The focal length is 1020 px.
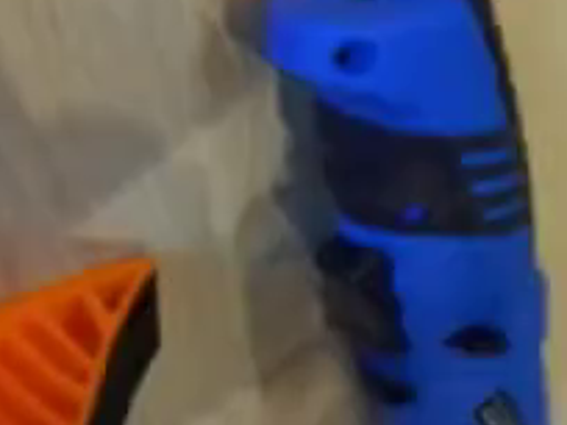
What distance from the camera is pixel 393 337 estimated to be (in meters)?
0.223

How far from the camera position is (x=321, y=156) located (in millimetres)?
205

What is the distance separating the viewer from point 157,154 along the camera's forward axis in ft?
0.639

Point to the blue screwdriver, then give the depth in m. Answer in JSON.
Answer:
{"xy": [401, 237], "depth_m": 0.203}

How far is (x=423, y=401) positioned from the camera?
238 mm

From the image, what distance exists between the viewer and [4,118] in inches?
6.73

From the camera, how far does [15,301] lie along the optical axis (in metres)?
0.178

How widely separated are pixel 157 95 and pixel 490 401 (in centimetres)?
10.9

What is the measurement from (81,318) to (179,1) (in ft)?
0.197

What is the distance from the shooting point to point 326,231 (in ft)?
0.776

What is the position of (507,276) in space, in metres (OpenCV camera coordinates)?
(0.049, 0.014, 0.217)

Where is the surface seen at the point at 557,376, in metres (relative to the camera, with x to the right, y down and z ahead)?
(0.098, 0.058, 0.355)

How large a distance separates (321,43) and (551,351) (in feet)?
0.676

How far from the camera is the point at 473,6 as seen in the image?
0.583ft
